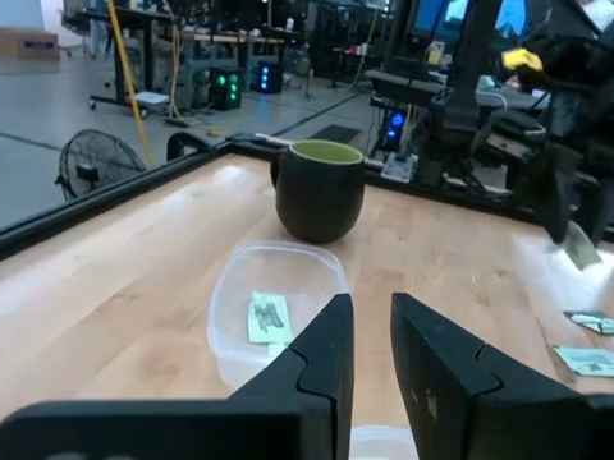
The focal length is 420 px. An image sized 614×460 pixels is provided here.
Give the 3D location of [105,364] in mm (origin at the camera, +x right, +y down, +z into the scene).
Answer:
(-137, 92, 288)

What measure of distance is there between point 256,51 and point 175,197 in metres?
4.650

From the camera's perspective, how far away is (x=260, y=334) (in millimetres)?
334

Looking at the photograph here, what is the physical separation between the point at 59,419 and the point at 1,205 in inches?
99.79

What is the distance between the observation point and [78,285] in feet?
1.184

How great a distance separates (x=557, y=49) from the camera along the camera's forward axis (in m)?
0.390

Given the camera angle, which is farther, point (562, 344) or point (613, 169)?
point (562, 344)

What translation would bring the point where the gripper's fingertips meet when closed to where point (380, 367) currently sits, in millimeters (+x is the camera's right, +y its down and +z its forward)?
(41, 87, 211)

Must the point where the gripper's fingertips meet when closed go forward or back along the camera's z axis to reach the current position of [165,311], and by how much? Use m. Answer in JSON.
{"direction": "forward", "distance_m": 0.238}

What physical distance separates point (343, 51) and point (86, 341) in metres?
4.966

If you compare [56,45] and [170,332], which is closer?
[170,332]

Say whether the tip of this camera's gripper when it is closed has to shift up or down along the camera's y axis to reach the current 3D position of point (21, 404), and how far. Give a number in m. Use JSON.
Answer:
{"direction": "down", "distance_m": 0.083}

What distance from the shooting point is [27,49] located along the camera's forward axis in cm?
478.8

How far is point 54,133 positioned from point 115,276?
10.692 ft

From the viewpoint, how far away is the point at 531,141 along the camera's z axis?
1.110 feet

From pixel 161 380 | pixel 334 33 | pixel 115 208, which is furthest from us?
pixel 334 33

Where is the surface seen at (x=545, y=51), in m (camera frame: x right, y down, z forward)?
(0.240, -0.180, 0.402)

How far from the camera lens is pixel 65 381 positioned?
271 millimetres

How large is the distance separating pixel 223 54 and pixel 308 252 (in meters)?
4.589

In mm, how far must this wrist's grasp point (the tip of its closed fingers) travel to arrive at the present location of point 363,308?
286

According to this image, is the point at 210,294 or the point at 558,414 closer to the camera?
the point at 558,414

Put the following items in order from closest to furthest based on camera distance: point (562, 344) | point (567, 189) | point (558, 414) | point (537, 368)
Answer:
point (558, 414) → point (567, 189) → point (537, 368) → point (562, 344)

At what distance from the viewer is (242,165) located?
720 millimetres

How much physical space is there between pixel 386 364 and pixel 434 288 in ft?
0.475

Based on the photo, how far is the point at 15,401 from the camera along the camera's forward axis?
25.3cm

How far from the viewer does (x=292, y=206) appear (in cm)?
46.8

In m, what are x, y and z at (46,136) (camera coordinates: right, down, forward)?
(-1.829, -0.662, 3.009)
